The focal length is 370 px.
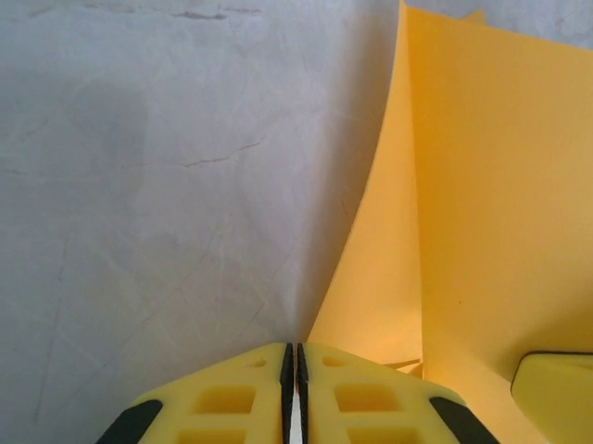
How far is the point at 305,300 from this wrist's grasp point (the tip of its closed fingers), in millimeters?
16

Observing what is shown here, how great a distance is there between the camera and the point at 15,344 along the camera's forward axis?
62 millimetres

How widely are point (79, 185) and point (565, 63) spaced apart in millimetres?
123

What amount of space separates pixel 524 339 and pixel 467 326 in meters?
0.020

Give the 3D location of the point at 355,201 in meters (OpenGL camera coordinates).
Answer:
(0.017, 0.006, -0.096)

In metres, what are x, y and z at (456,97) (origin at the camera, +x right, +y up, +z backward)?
(0.046, 0.035, -0.100)

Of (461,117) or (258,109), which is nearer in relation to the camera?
(258,109)

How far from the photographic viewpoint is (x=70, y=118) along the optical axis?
0.060 meters

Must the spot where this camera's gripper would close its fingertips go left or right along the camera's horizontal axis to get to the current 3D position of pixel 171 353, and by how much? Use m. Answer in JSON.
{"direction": "left", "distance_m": 0.026}

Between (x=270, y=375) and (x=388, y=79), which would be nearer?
(x=270, y=375)

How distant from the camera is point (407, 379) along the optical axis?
2.70 inches

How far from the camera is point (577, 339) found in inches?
4.45

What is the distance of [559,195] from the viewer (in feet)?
0.346

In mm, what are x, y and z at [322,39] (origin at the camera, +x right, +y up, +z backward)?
(7, 42, -82)

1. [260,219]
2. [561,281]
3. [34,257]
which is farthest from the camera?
[561,281]

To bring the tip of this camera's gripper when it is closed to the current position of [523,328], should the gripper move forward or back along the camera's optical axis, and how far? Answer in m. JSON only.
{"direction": "forward", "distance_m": 0.022}

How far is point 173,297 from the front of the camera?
0.247 ft

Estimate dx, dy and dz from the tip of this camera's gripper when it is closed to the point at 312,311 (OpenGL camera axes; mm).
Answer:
(5, 12, -3)

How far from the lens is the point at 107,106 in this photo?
2.47 inches

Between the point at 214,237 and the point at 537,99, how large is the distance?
0.315ft

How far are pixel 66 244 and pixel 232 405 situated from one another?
0.043 m

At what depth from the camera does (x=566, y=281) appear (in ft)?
0.363

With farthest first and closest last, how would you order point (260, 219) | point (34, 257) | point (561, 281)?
point (561, 281)
point (260, 219)
point (34, 257)

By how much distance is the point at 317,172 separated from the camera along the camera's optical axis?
0.088 meters

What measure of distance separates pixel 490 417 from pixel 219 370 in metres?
0.097

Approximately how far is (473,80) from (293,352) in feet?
0.287
